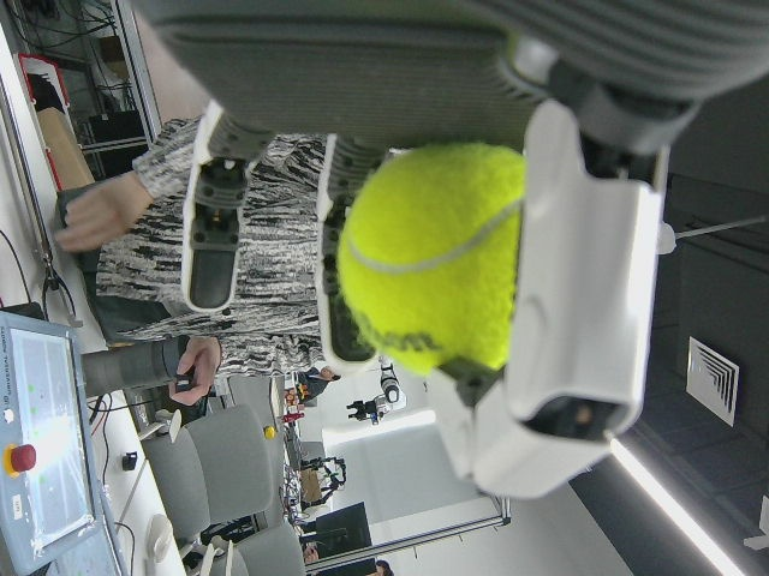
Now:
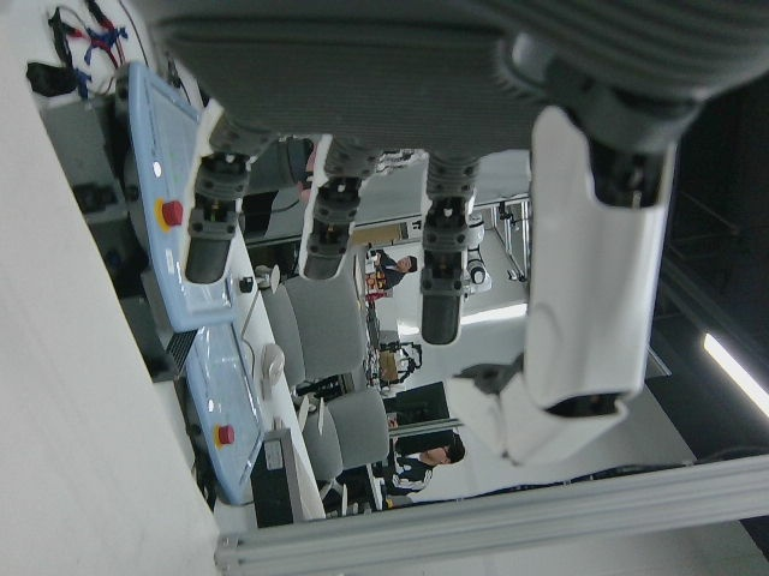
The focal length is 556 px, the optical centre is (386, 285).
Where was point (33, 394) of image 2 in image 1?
out of view
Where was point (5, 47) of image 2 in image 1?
out of view
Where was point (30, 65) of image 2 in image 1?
out of view
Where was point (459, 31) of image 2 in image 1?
on the gripper
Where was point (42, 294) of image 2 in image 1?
out of view
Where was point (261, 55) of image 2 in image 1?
on the gripper
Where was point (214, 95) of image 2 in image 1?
on the gripper
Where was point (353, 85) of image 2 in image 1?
on the gripper
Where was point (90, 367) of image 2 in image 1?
out of view
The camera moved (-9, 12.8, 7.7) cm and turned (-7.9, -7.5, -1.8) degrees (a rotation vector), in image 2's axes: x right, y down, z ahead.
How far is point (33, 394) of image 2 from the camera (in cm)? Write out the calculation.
In image 1: out of view, so can't triangulate
Estimated depth: about 40.8 cm
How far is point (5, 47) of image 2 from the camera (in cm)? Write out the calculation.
In image 1: out of view, so can't triangulate
Estimated depth: about 43.8 cm
